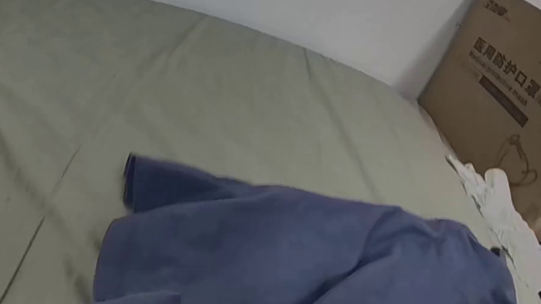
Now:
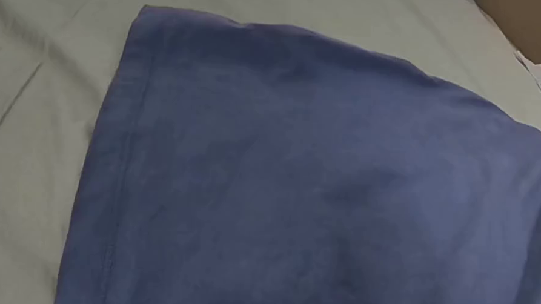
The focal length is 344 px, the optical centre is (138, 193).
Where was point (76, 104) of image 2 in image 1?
[69, 263]
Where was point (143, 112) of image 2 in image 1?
[114, 274]
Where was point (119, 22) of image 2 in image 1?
[99, 184]
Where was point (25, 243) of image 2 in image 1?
out of view
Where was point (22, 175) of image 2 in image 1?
out of view
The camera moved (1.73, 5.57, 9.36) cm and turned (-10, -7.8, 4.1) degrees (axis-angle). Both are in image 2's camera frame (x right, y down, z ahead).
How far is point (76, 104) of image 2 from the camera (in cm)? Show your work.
Match in image 1: (69, 263)
Lens distortion: small
With the camera's turn undone = (69, 263) rotated by (10, 7.8, -4.1) degrees = (121, 204)
Parallax in y = 204 - 104 = 100 px
Pixels from centre = 204 - 193 = 11 px
Depth = (focal length × move down - pixels from centre × move ahead) / parallax = (344 × 5.57 - 11 × 9.36) / 100 = (1916.08 - 102.96) / 100 = 1813.12 / 100 = 18.1 cm
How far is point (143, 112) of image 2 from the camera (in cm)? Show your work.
Match in image 1: (114, 274)
Lens distortion: small
With the camera's turn undone = (114, 274) rotated by (10, 7.8, -4.1) degrees = (165, 212)
Parallax in y = 212 - 112 = 100 px
Pixels from centre = 212 - 193 = 19 px
Depth = (focal length × move down - pixels from centre × move ahead) / parallax = (344 × 5.57 - 19 × 9.36) / 100 = (1916.08 - 177.84) / 100 = 1738.24 / 100 = 17.4 cm
